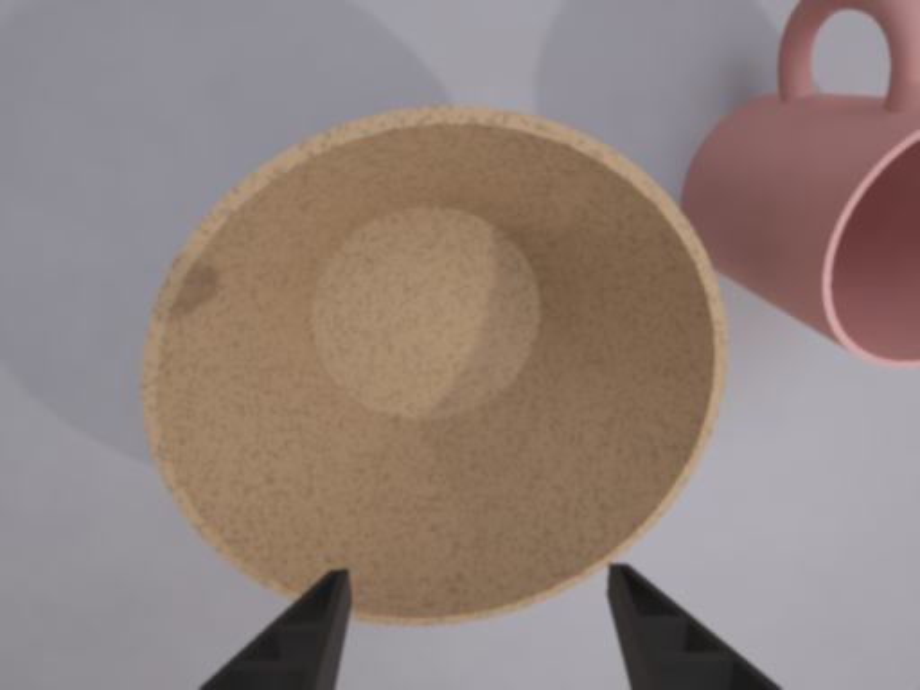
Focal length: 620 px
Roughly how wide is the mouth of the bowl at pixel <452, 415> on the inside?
6.2in.
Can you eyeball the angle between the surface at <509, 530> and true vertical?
25°.
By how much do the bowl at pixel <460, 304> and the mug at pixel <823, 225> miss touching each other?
0.9in.
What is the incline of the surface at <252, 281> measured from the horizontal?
64°.
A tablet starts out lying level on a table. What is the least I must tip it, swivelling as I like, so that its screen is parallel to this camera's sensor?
26°.
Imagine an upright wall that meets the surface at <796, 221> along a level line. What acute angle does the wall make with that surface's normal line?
90°.
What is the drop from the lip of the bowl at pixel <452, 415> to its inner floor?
2.8in.
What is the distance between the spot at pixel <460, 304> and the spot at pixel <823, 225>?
4.9in.
